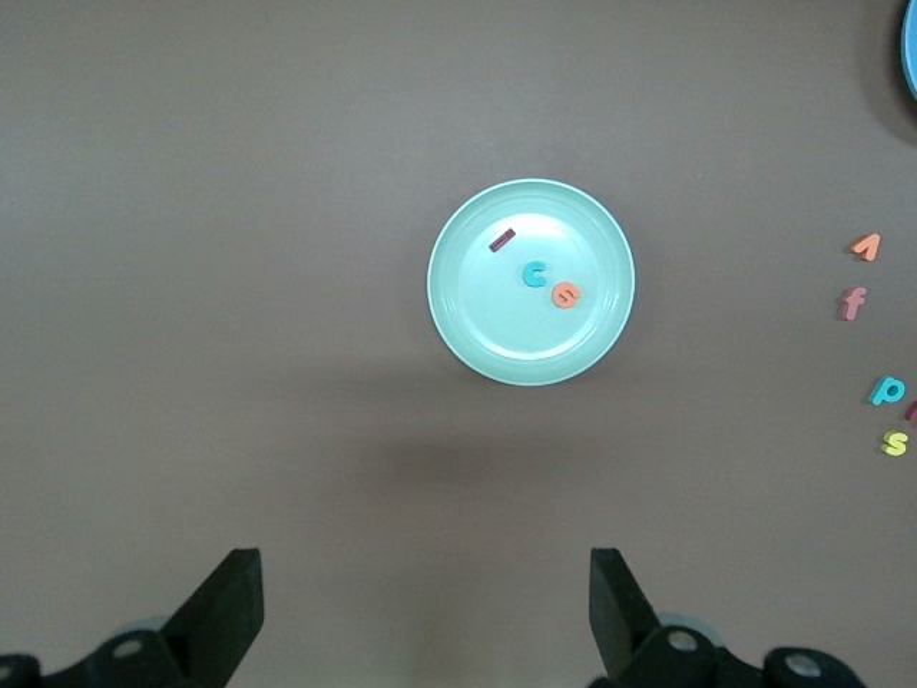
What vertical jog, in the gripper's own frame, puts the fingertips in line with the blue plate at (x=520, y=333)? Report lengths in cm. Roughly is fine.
up by 4
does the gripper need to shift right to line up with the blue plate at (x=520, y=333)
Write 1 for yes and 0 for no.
1
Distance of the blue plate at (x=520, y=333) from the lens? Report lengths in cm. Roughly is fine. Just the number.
55
